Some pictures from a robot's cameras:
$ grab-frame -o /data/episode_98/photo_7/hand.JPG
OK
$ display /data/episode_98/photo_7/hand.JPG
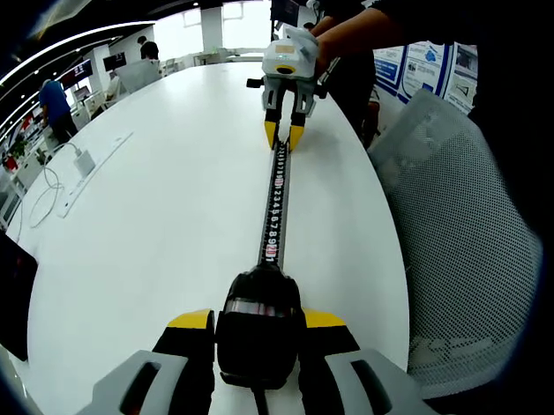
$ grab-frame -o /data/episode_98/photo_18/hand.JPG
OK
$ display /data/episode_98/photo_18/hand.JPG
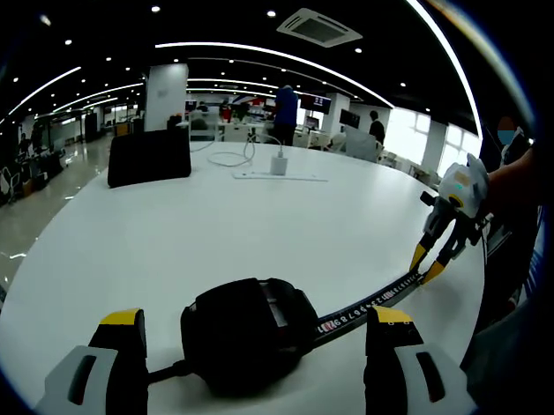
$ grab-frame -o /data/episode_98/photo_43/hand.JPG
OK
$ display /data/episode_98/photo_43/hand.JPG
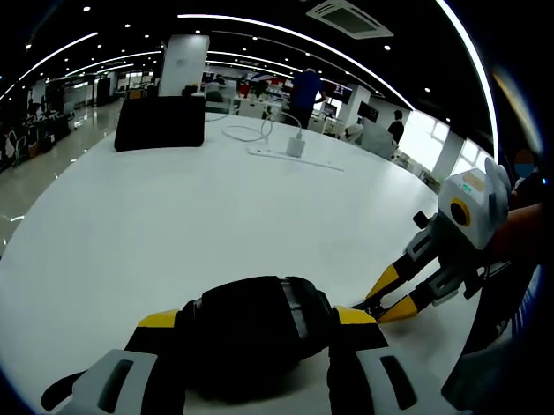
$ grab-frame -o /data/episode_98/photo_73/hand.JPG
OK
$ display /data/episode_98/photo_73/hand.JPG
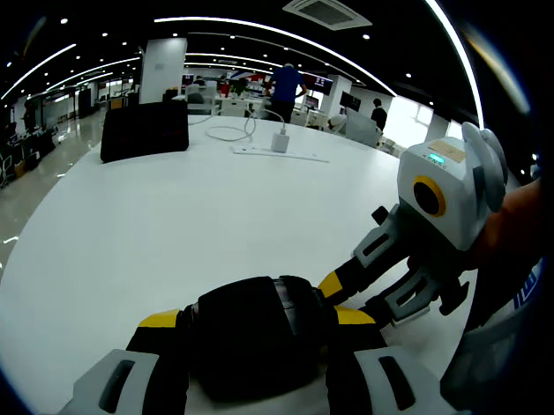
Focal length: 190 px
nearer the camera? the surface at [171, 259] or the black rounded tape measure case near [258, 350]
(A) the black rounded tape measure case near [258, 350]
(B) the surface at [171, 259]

(A)

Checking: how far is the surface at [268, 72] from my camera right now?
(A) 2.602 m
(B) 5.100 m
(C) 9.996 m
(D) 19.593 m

(B)

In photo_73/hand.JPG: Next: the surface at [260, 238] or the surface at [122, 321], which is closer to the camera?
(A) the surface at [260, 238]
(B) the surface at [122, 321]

(B)

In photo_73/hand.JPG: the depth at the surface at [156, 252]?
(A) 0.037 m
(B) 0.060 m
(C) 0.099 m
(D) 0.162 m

(D)

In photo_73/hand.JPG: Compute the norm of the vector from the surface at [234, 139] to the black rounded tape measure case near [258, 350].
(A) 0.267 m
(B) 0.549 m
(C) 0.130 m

(B)

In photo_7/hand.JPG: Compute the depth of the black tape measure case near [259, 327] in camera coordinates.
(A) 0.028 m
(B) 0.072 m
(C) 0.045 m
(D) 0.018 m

(B)

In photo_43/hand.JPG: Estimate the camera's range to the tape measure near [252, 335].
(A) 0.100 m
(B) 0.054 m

(B)

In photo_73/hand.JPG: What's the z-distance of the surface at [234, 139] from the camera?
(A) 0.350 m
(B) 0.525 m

(B)

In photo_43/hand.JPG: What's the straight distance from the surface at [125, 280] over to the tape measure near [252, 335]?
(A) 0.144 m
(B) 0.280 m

(A)

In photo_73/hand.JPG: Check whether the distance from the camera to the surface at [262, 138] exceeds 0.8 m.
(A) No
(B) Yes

(A)

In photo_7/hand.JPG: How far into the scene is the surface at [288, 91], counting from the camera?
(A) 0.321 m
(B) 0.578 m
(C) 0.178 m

(B)

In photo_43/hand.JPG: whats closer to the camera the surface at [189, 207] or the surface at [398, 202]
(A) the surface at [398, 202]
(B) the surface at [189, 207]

(B)

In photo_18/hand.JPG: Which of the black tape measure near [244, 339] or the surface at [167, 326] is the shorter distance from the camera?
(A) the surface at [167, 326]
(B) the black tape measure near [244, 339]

(B)

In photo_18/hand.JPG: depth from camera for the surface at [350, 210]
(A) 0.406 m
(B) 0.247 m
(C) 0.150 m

(A)

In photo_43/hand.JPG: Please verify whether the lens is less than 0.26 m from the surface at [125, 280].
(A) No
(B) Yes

(B)

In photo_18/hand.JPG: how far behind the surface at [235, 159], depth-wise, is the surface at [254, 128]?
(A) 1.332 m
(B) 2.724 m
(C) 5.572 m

(B)

